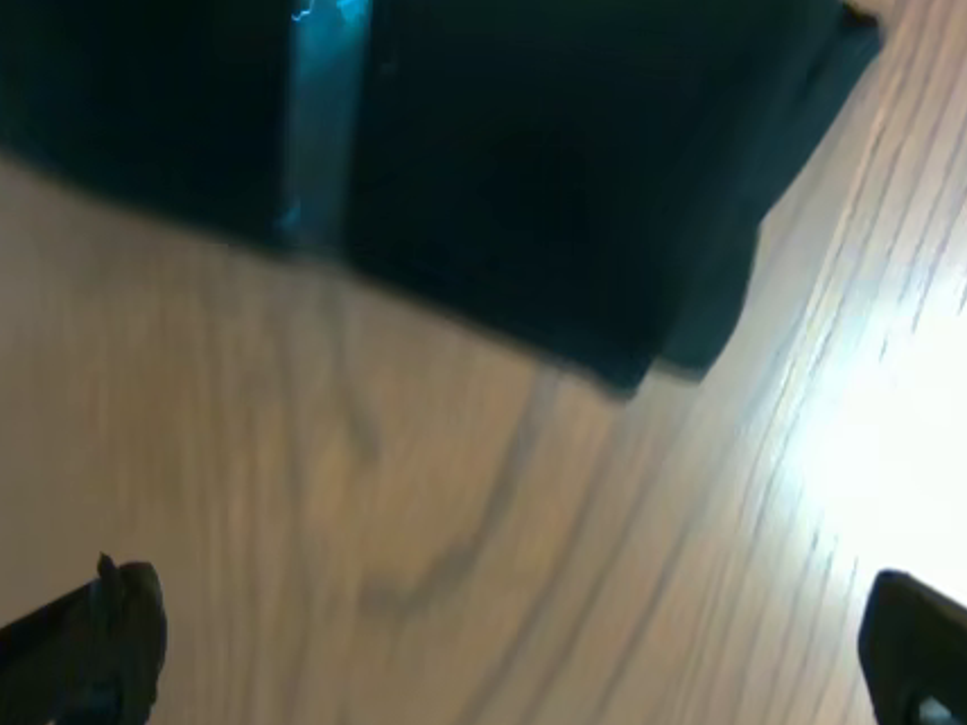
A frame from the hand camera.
shift to point the gripper at the dark garment at (x=604, y=93) (cm; count left and down as positive): (-1.9, -5.8)
range to the dark garment at (x=604, y=93) (cm): 15.0
